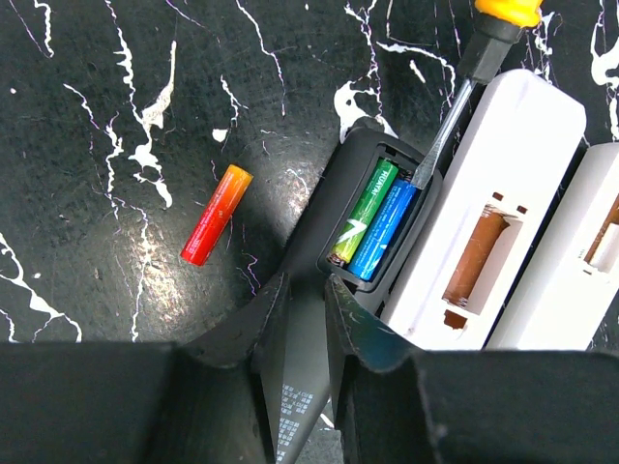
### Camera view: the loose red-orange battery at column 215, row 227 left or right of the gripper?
left

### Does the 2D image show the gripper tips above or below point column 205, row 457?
above

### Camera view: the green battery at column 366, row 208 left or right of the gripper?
right

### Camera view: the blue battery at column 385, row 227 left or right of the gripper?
right

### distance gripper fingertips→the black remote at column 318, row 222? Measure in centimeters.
2.5 centimeters

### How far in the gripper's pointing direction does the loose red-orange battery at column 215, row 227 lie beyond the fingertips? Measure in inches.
0.7 inches

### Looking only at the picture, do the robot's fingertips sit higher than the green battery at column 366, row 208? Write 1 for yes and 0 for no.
0

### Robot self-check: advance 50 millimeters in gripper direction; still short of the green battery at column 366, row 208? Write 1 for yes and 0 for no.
0

